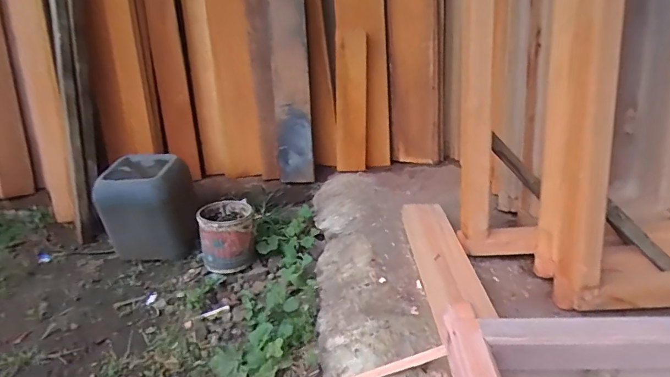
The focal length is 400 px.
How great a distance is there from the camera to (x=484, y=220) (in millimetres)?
1084

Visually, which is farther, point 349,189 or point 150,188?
point 349,189

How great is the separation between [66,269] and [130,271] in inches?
10.11

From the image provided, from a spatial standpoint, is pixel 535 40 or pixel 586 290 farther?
pixel 535 40

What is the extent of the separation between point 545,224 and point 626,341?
43.3 centimetres

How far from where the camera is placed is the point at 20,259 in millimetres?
1436

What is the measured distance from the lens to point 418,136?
1.800 m

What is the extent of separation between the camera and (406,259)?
115.3 centimetres

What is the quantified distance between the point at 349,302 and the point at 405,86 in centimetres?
105.9

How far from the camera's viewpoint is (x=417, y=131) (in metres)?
1.796

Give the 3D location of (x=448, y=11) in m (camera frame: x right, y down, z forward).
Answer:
(0.462, -0.719, 1.623)

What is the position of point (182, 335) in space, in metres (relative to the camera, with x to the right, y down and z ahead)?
(-0.418, 0.405, 1.097)

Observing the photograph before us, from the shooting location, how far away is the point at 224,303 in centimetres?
120.9

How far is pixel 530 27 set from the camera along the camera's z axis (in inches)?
45.09

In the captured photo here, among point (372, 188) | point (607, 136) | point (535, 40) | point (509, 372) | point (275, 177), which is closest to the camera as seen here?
point (509, 372)

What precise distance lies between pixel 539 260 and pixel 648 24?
83.5 centimetres

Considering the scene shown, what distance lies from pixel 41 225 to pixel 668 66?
226.9 centimetres

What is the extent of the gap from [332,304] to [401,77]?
1.078 m

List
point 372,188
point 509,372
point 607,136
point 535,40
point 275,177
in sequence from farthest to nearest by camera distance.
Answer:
point 275,177, point 372,188, point 535,40, point 607,136, point 509,372

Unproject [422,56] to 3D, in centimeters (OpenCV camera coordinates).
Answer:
(36.9, -56.0, 169.0)

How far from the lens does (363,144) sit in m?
1.779

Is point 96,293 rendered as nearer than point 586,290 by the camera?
No

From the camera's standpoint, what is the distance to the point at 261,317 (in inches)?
43.55
